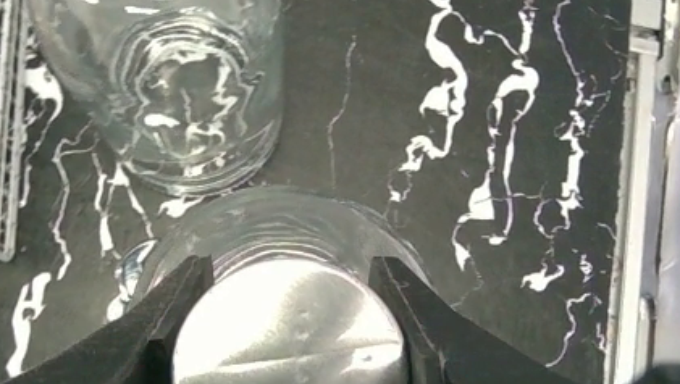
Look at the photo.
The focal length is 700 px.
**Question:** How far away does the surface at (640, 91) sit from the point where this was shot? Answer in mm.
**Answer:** Around 415 mm.

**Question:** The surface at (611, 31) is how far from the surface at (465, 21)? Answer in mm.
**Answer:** About 84 mm.

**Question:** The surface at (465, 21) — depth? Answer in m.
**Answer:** Its depth is about 0.401 m.

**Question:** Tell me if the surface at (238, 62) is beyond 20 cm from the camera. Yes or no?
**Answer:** yes

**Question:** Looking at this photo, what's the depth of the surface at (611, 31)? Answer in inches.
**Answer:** Roughly 16.0 in from the viewpoint.

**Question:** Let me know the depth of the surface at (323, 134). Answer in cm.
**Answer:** I'd say 37.7 cm.

